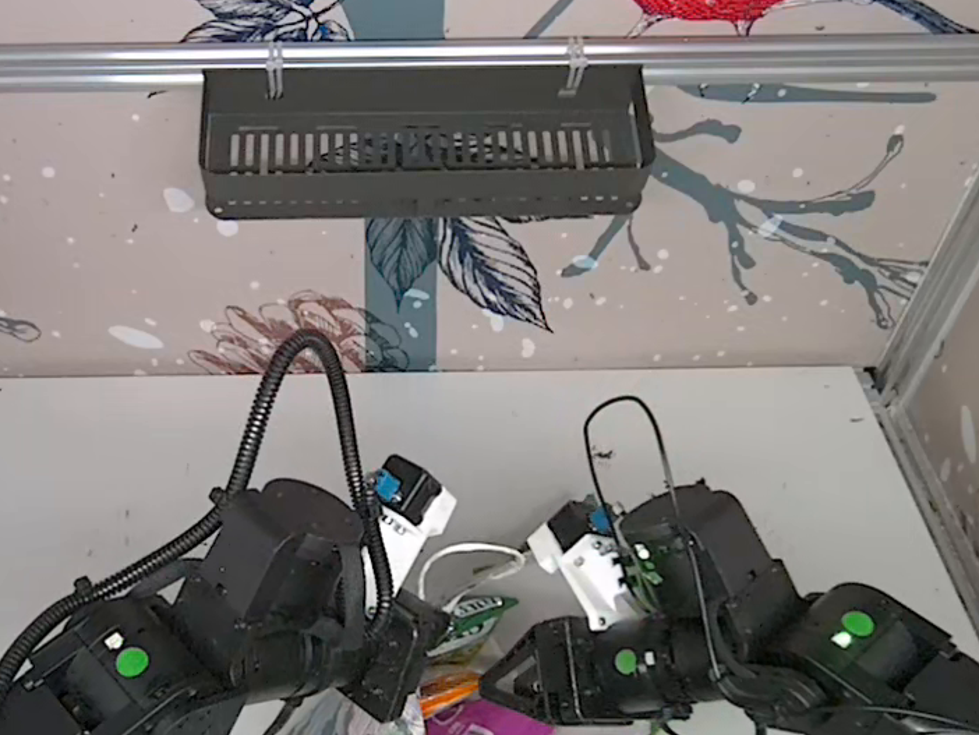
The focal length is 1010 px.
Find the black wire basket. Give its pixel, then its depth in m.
(300, 151), 0.952 m
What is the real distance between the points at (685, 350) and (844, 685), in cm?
80.7
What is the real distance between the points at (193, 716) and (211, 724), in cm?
2.1
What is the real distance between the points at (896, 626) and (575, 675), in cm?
18.4
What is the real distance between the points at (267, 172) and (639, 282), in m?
0.475
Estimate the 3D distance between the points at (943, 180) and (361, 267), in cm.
62.4
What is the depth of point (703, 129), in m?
1.030
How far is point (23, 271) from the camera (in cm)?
116.4
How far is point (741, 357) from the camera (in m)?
1.248
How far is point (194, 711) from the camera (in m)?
0.477
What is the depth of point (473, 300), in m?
1.198
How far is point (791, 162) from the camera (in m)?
1.060
